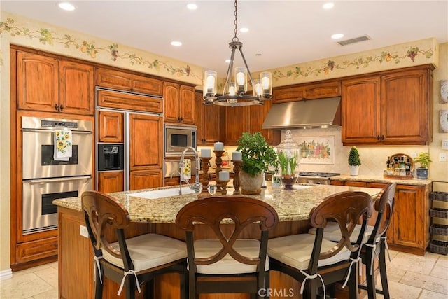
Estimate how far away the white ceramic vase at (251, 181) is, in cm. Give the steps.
Endpoints: (243, 170), (243, 194)
Actual span ≈ 18.7 cm
Span in pixels = 194 − 170 = 24 px
Focal length ≈ 310 px
Depth = focal length × actual span ÷ span in pixels = 310 × 18.7 ÷ 24 = 241.5 cm
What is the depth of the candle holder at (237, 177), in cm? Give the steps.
Endpoints: (236, 160), (238, 194)
Actual span ≈ 26.7 cm
Span in pixels = √((238 − 236)² + (194 − 160)²) = 34 px
Depth = focal length × actual span ÷ span in pixels = 310 × 26.7 ÷ 34 = 243.4 cm
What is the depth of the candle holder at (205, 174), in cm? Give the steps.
Endpoints: (205, 157), (205, 196)
Actual span ≈ 29.2 cm
Span in pixels = 196 − 157 = 39 px
Depth = focal length × actual span ÷ span in pixels = 310 × 29.2 ÷ 39 = 232.1 cm
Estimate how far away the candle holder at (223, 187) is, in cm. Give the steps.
Endpoints: (224, 181), (224, 195)
Actual span ≈ 10.4 cm
Span in pixels = 195 − 181 = 14 px
Depth = focal length × actual span ÷ span in pixels = 310 × 10.4 ÷ 14 = 230.3 cm
